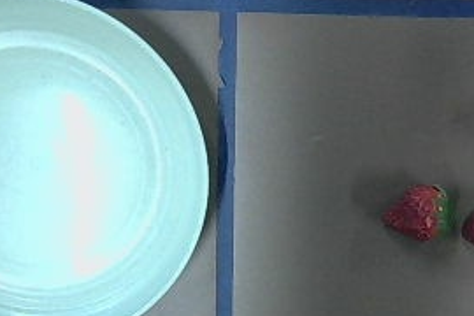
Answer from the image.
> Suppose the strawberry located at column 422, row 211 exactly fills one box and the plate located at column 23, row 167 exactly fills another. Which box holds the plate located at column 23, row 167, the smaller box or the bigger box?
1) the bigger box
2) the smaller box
1
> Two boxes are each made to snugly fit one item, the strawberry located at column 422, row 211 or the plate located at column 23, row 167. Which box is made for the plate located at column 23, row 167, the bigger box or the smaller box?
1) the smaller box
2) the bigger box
2
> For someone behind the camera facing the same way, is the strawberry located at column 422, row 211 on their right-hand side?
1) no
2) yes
2
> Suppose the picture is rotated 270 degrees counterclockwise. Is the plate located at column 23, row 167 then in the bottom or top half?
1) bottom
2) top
2
